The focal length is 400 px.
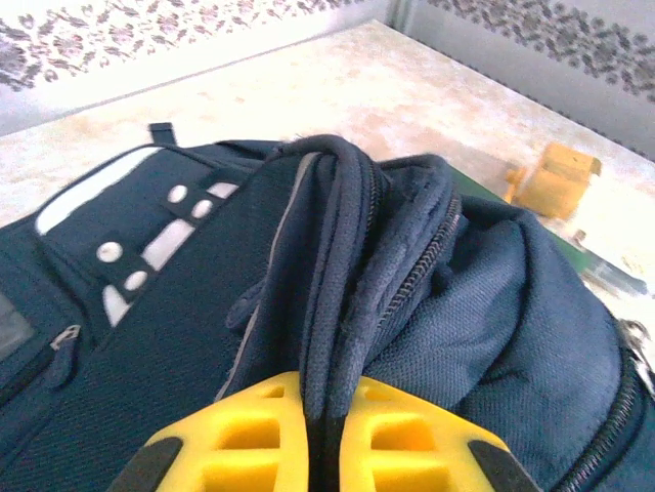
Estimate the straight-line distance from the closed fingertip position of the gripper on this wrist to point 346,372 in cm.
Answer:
2.1

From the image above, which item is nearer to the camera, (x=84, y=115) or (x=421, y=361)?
(x=421, y=361)

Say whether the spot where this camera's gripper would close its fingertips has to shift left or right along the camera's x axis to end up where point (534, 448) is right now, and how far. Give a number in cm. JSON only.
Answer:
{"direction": "right", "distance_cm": 5.2}

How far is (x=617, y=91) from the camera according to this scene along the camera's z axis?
23.01 inches

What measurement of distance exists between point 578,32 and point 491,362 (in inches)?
26.90

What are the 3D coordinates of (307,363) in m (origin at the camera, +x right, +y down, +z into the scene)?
(-0.003, 0.022, 0.078)

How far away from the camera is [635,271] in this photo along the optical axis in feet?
1.25

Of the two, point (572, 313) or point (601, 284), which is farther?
point (601, 284)

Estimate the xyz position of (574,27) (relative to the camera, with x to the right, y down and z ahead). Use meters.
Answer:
(0.374, -0.327, 0.586)

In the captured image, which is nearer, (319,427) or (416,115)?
(319,427)

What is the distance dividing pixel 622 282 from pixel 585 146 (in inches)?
9.79

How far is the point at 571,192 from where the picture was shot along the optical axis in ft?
1.33

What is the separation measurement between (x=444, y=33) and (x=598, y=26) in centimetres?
25.0

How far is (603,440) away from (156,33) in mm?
573

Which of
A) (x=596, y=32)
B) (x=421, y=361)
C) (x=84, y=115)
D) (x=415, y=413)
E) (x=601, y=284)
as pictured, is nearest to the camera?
(x=415, y=413)

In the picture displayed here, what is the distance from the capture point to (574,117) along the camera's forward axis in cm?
64.5

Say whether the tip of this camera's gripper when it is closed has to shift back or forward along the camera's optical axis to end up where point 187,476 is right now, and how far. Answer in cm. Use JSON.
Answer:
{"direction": "back", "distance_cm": 3.6}

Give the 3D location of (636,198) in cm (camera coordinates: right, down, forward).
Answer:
(38.0, -6.2, 48.0)

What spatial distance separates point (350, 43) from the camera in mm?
667

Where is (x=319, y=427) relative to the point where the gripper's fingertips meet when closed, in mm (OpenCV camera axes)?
(-1, -1, -20)

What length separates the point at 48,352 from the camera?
0.25m

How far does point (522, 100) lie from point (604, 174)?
17.4 cm

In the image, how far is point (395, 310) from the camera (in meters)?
0.09

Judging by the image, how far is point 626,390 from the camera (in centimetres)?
10.9

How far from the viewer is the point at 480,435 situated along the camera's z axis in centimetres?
6.5

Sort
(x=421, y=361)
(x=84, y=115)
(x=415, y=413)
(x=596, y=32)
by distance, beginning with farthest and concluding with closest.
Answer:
1. (x=596, y=32)
2. (x=84, y=115)
3. (x=421, y=361)
4. (x=415, y=413)
